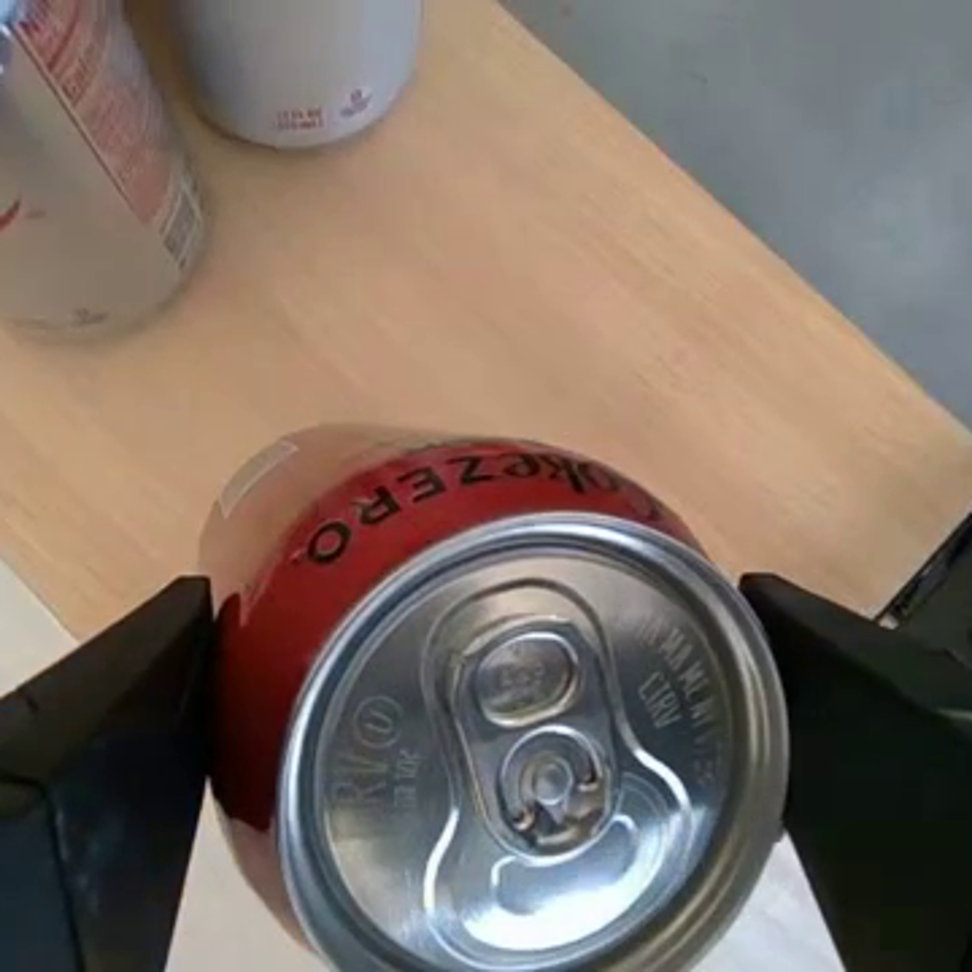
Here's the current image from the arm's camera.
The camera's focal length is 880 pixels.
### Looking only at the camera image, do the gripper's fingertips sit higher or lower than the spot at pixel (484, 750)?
Higher

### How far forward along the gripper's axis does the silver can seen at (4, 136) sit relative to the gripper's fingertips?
47 mm

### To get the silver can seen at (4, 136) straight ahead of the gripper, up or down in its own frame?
Up

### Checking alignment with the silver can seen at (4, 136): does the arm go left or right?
Left

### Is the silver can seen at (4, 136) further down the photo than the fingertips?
No

